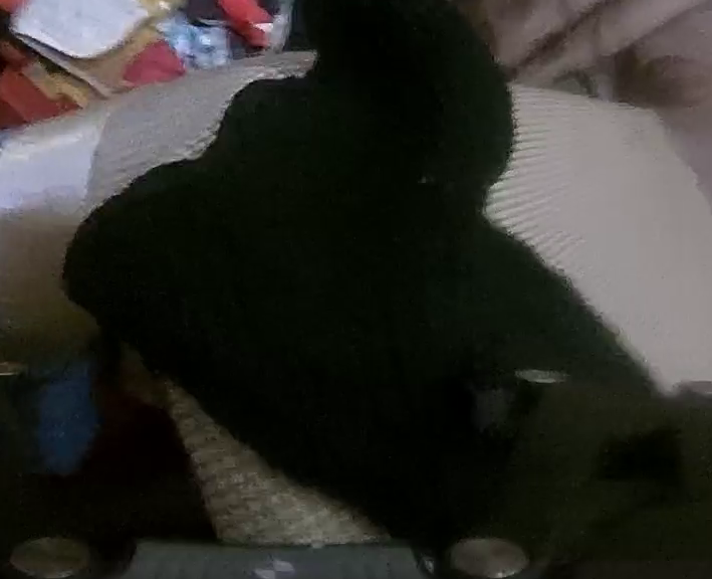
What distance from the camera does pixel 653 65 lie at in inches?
23.83

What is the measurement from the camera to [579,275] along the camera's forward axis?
0.284 metres

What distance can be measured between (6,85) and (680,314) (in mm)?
592

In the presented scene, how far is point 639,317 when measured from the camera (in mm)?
337

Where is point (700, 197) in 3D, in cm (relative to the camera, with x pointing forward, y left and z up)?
(61.2, -30.8, 7.0)

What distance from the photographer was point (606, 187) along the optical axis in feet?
1.202

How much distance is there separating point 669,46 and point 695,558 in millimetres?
620

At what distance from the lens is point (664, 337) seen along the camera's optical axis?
14.32 inches

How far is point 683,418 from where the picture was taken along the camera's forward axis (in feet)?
0.298

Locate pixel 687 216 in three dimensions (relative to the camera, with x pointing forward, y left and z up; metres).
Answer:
(0.533, -0.255, 0.047)

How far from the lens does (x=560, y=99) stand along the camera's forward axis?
0.359m

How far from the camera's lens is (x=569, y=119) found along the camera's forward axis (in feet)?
1.183

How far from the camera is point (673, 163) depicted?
57.5cm

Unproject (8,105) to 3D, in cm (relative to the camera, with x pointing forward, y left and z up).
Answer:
(62.1, 32.0, 16.3)
